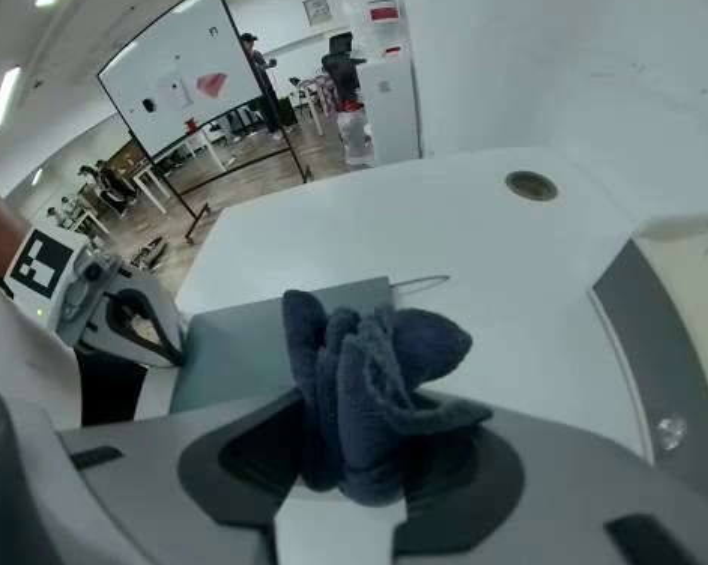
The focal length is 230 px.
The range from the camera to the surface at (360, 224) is twenty-six centimetres.
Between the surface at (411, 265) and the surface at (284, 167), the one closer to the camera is the surface at (411, 265).
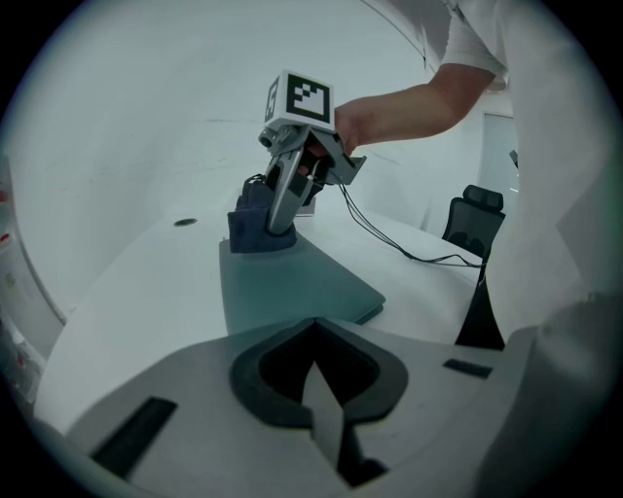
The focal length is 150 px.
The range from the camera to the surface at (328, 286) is sixteen centimetres.
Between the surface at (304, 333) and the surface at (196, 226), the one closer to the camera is the surface at (304, 333).
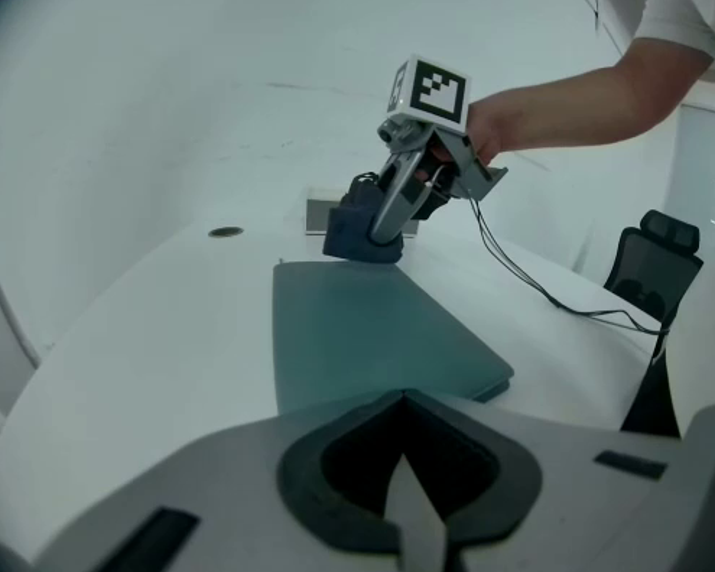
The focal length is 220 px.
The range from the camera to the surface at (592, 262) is one hundred seven centimetres.
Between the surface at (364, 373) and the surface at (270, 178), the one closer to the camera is the surface at (364, 373).
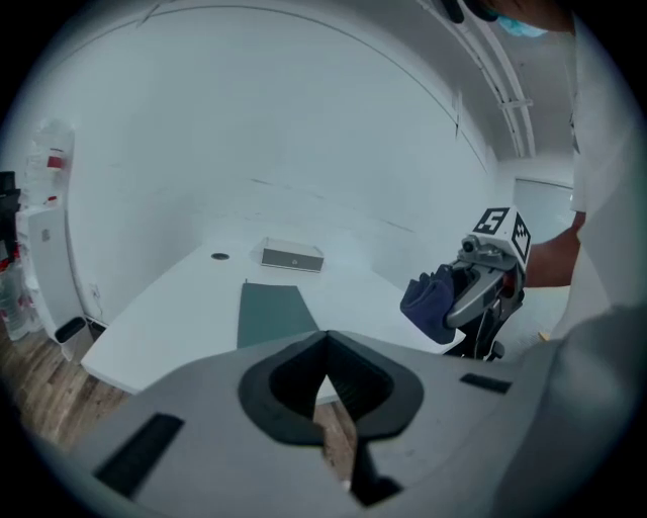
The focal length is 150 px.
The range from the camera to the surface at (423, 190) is ninety-two centimetres.
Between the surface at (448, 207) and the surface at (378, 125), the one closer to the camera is the surface at (378, 125).
